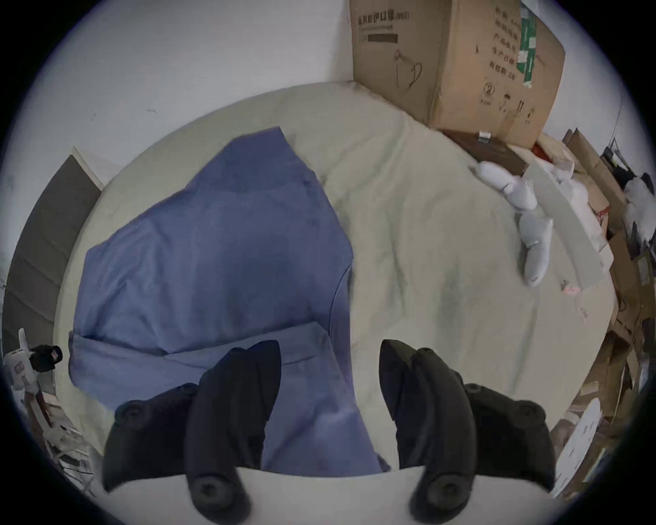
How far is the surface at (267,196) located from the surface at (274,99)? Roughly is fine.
It comes to 22 in.

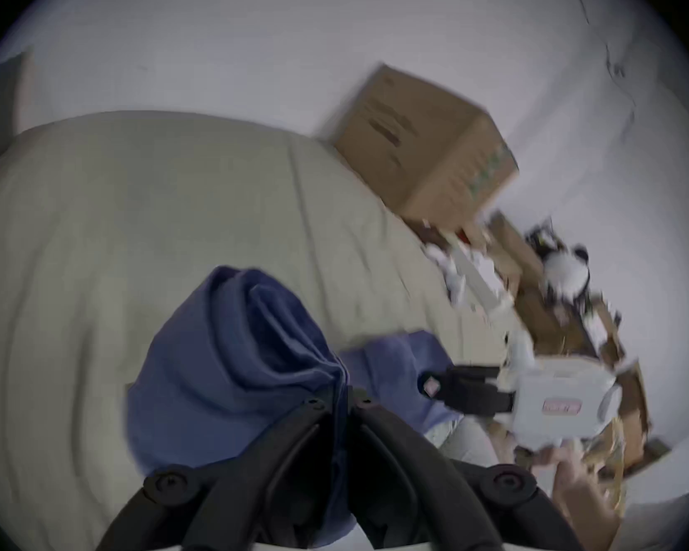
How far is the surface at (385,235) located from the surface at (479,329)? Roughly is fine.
It comes to 15 in.

